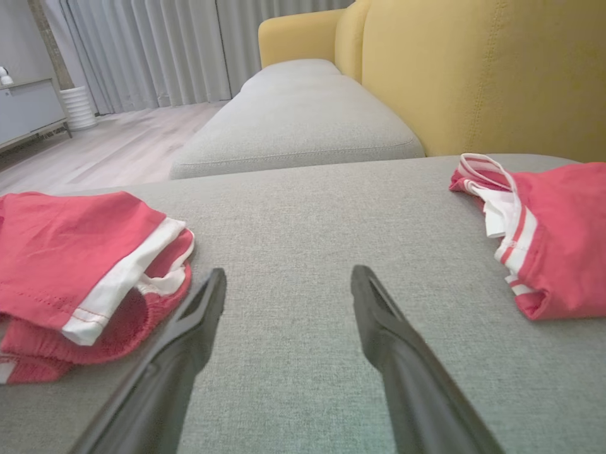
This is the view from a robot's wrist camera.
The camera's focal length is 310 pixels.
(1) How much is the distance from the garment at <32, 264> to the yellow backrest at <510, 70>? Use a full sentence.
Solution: The real-world distance between the garment at <32, 264> and the yellow backrest at <510, 70> is approximately 662 mm.
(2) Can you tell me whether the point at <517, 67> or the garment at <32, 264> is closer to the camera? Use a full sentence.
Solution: The nearer to the camera, of the point at <517, 67> and the garment at <32, 264>, is the garment at <32, 264>.
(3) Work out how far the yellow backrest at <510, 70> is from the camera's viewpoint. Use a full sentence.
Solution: The z-distance from the camera to the yellow backrest at <510, 70> is 521 mm.
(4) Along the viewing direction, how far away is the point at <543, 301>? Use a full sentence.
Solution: The distance between the lens and the point at <543, 301> is 182 mm.
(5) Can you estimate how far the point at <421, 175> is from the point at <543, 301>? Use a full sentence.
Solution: The distance from the point at <543, 301> to the point at <421, 175> is 228 mm.
